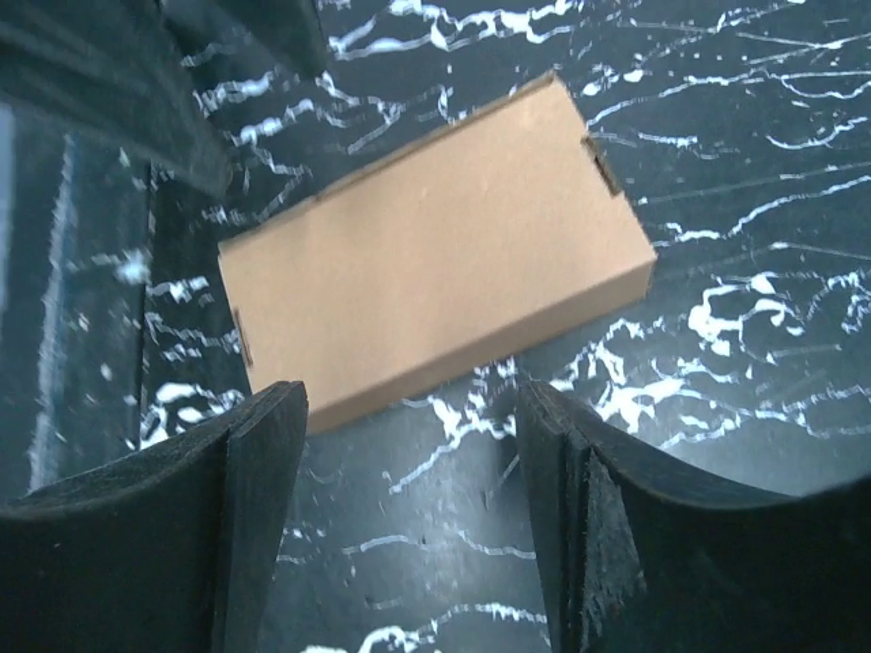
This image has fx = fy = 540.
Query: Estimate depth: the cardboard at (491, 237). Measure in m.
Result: 0.224 m.
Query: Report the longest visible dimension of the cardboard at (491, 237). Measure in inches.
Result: 7.0 in or so.
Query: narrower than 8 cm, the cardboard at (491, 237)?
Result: no
